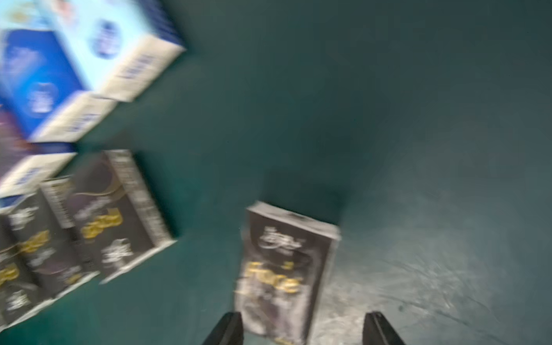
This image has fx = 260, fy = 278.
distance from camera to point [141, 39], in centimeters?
14.3 cm
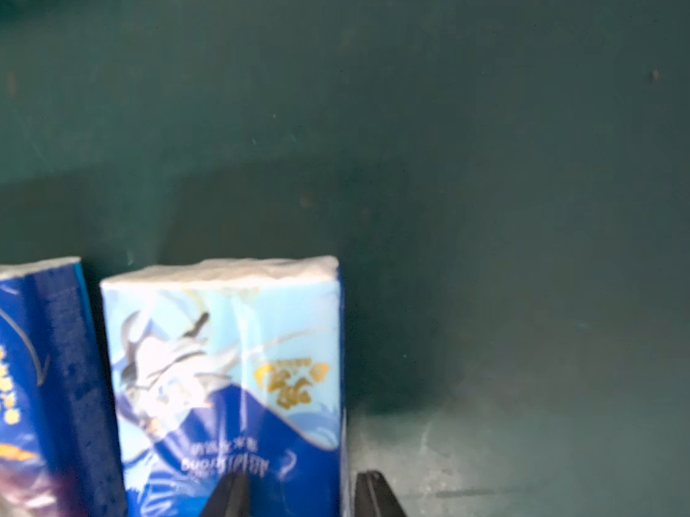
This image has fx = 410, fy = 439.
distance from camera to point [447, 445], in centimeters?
11.7 cm
